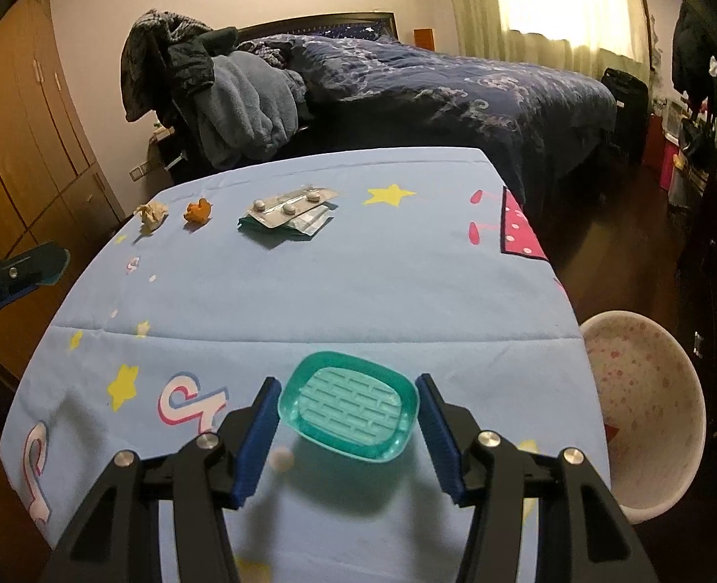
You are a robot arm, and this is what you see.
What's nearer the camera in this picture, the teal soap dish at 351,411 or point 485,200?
teal soap dish at 351,411
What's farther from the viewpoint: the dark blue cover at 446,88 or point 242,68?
point 242,68
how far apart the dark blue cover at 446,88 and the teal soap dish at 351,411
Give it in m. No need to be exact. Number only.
0.65
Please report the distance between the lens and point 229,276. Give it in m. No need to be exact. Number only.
0.23
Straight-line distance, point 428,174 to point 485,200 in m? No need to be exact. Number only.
0.08
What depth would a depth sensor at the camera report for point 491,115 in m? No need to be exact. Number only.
0.45
